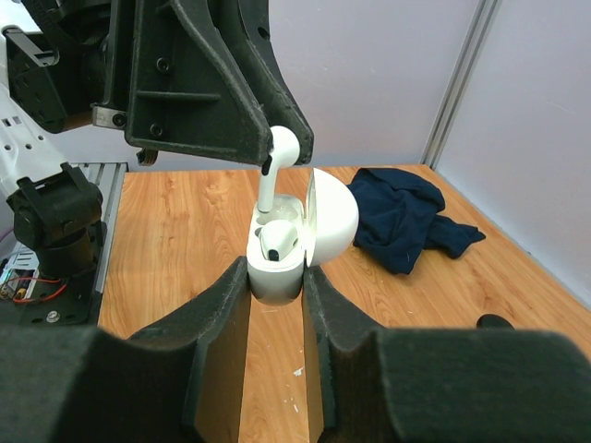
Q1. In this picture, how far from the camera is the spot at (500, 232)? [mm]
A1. 702 mm

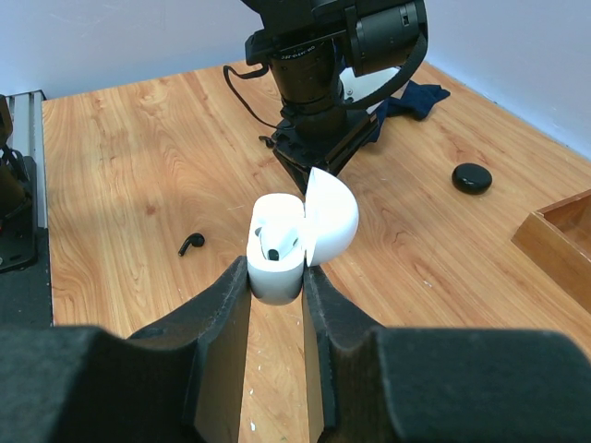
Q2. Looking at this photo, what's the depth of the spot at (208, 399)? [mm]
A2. 71 mm

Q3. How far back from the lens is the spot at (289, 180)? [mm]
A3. 480 mm

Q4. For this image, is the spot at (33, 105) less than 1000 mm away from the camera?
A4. Yes

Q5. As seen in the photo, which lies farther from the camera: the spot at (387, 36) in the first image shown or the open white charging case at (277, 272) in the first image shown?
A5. The spot at (387, 36) in the first image shown

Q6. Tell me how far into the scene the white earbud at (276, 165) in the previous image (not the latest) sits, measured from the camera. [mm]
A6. 130 mm

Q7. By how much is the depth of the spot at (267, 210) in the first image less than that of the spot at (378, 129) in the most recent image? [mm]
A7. 367 mm

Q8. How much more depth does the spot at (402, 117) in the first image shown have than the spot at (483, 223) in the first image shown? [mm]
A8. 122 mm

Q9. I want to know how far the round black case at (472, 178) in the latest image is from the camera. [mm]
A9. 459 mm

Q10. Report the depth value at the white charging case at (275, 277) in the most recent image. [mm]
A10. 121 mm

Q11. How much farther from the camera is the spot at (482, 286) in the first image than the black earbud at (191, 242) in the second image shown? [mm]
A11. 170 mm

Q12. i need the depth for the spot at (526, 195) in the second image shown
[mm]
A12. 466 mm

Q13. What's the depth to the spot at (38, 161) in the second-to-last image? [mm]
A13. 389 mm

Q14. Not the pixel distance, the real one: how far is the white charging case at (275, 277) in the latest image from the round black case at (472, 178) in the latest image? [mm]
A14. 419 mm

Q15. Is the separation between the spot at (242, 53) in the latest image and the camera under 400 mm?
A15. No

